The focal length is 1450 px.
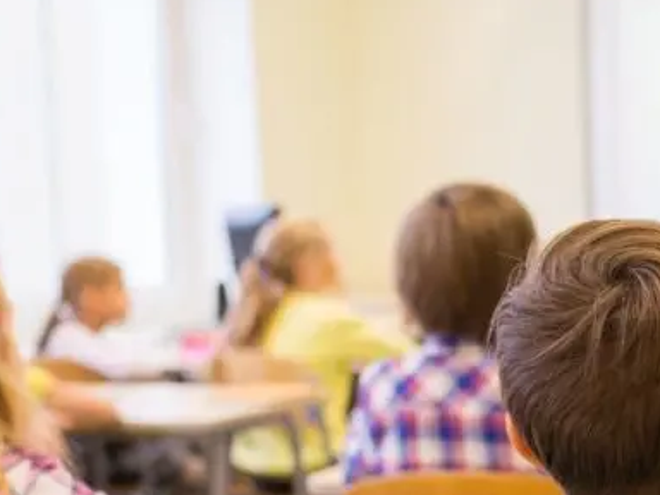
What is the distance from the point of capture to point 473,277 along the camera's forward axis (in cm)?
233

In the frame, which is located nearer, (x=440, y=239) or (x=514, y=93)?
(x=440, y=239)

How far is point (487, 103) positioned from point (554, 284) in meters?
5.22

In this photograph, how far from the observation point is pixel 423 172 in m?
6.37

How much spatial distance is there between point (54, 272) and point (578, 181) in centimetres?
214

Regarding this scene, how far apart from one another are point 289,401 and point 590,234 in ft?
8.68

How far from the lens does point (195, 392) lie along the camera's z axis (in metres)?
3.94

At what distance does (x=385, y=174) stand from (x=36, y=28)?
1.70 meters

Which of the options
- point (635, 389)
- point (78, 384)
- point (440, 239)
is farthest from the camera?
point (78, 384)

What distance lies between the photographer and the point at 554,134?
6.02 metres

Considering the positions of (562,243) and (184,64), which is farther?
(184,64)

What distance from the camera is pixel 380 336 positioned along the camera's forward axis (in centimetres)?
386

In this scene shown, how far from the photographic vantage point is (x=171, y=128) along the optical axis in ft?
20.0

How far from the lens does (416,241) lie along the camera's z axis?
2.37 meters

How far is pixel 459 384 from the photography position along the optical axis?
91.9 inches

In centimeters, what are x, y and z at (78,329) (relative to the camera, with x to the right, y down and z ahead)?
(-76, 25, 446)

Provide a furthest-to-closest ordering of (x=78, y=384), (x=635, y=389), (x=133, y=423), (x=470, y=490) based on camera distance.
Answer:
(x=78, y=384), (x=133, y=423), (x=470, y=490), (x=635, y=389)

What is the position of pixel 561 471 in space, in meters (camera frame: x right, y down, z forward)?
(0.16, 0.16, 1.03)

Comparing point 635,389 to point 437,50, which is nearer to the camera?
point 635,389

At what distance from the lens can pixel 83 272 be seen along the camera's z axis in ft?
15.0

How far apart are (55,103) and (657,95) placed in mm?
2359

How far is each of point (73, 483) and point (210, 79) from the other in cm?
463

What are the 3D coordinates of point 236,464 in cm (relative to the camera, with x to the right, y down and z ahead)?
(-25, 59, 399)
